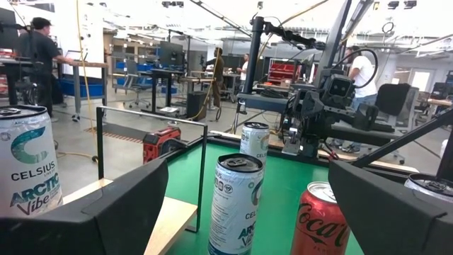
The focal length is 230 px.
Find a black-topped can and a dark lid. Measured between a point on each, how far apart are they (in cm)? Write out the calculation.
Black-topped can: pixel (238, 180), depth ≈ 24.6 cm
Dark lid: pixel (238, 162), depth ≈ 26.6 cm
Gap across the image ≈ 1.7 cm
Depth gap = 26.6 - 24.6 = 2.0 cm
Distance = sqrt(gap across the image^2 + depth gap^2) = sqrt(1.7^2 + 2.0^2) = 2.6 cm
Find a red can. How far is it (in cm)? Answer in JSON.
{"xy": [321, 231], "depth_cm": 26.4}
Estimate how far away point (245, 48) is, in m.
5.139
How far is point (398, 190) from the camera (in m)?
0.074
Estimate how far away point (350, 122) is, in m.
0.547
